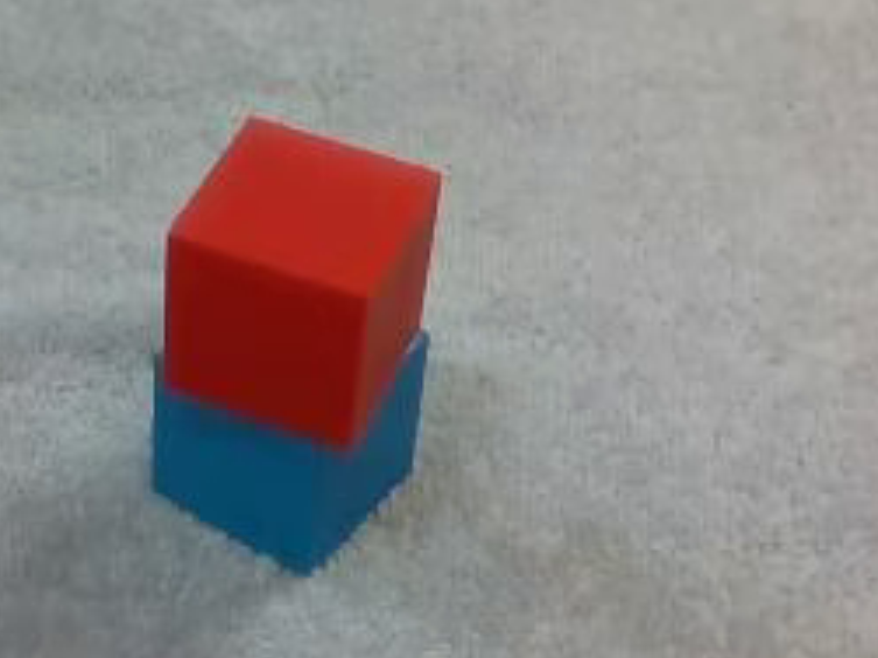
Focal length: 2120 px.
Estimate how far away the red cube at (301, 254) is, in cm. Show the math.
Actual span ≈ 5.4 cm
Opposite edges: (253, 418), (334, 143)
Span in the image = √((334 - 253)² + (418 - 143)²) = 287 px
Depth = focal length × actual span / span in the image = 2120 × 5.4 / 287 = 39.9 cm
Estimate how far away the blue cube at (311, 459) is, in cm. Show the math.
Actual span ≈ 5.4 cm
Opposite edges: (156, 481), (413, 446)
Span in the image = √((413 - 156)² + (481 - 446)²) = 259 px
Depth = focal length × actual span / span in the image = 2120 × 5.4 / 259 = 44.2 cm
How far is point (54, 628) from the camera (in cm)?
42.5
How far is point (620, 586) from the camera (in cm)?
43.4
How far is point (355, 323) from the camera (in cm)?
38.2
